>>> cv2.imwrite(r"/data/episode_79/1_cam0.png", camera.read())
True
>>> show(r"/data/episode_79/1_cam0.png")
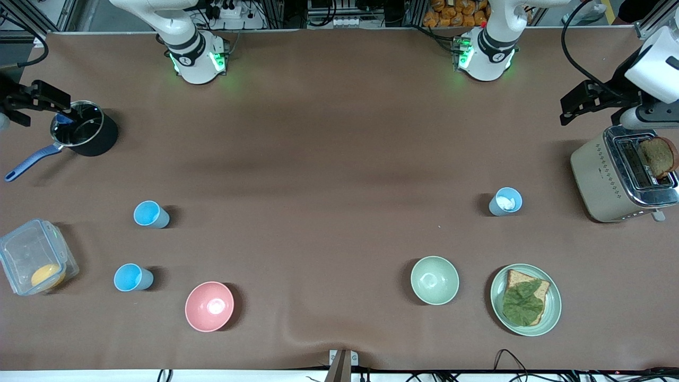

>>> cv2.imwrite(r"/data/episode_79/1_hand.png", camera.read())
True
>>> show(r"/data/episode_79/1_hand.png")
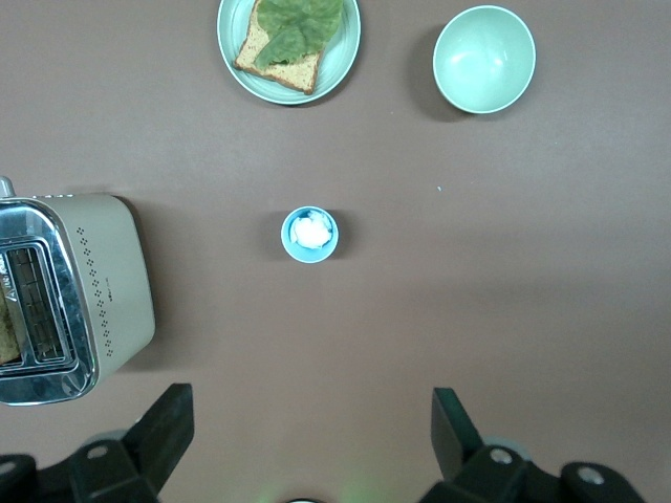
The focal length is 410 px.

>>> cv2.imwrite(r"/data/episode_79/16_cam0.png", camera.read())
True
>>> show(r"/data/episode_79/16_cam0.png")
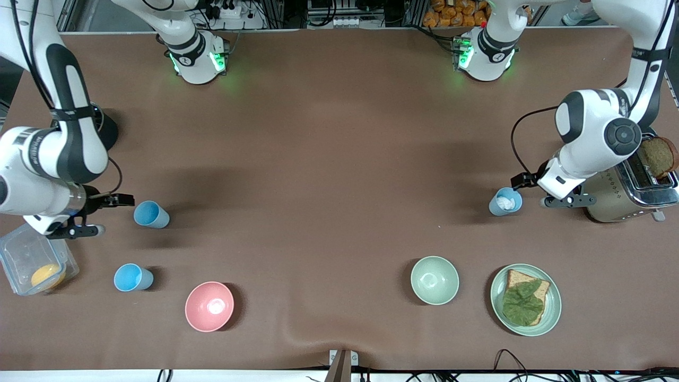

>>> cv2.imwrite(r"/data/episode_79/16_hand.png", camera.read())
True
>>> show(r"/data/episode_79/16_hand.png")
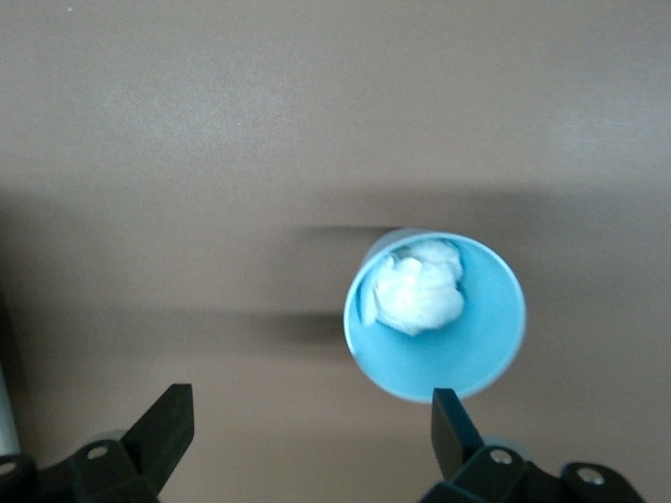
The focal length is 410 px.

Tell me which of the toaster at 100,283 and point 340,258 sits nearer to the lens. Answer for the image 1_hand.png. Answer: The toaster at 100,283
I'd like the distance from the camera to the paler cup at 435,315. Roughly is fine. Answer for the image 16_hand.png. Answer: Approx. 22 cm
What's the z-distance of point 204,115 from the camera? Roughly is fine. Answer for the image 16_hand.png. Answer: Approx. 24 cm
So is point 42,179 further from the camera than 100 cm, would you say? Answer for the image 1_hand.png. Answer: No
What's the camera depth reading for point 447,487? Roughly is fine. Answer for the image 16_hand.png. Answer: Approx. 9 cm
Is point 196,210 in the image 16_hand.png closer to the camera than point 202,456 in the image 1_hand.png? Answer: Yes
